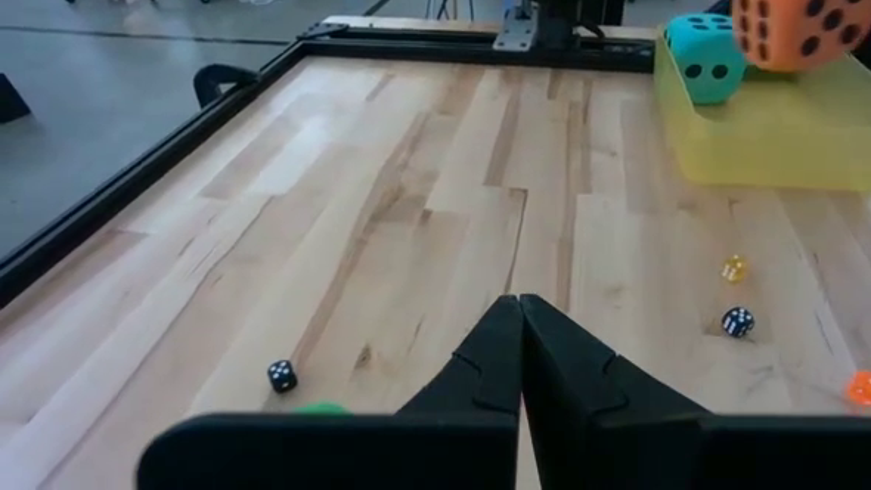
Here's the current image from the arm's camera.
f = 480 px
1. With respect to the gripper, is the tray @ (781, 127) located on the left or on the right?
right
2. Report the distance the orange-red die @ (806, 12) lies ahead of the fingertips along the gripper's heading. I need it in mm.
325
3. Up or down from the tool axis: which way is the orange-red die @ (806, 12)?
up
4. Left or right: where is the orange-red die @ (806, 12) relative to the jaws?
right
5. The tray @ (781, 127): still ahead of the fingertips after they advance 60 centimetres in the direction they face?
Nope
